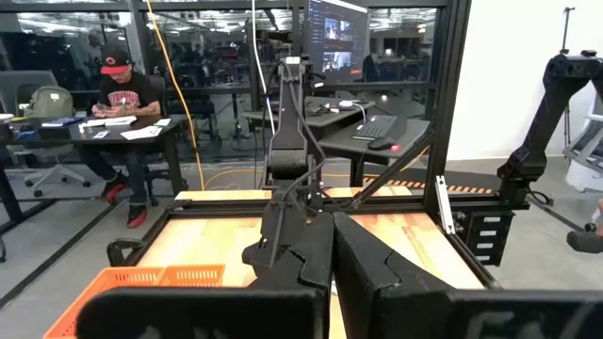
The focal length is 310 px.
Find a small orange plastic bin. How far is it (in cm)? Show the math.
Position in the image: (203, 276)
Opposite edges: (160, 275), (222, 275)
Apparent size = 222 - 160 = 62 px
Real size: about 11.5 cm
Depth = focal length * real size / apparent size = 310 * 11.5 / 62 = 57.5 cm
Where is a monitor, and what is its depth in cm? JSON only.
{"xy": [335, 18], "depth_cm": 127.2}
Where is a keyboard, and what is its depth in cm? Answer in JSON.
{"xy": [371, 131], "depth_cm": 126.6}
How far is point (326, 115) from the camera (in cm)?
131.9
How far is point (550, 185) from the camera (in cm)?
276.8
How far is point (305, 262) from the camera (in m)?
0.067
